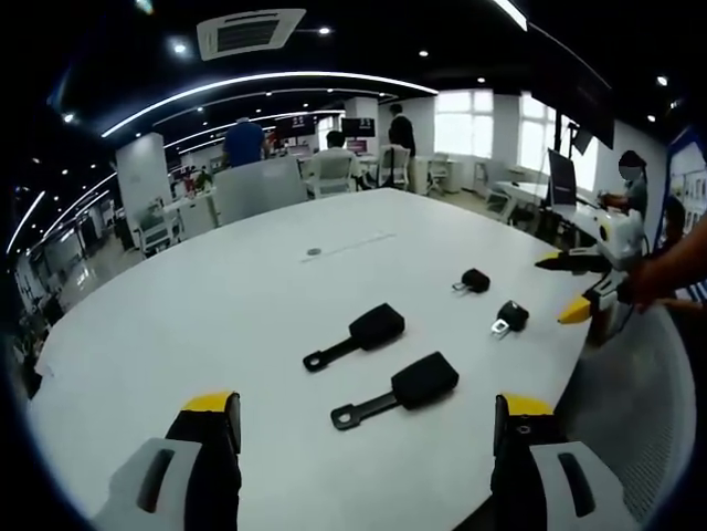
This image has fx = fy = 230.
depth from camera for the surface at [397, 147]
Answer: Estimated at 2599 millimetres.
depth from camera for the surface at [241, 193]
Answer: Estimated at 981 millimetres.
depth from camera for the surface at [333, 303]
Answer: Estimated at 419 millimetres.
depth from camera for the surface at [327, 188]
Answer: Estimated at 2476 millimetres.
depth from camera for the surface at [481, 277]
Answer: Estimated at 425 millimetres.
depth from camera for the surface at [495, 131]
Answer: Estimated at 3323 millimetres.
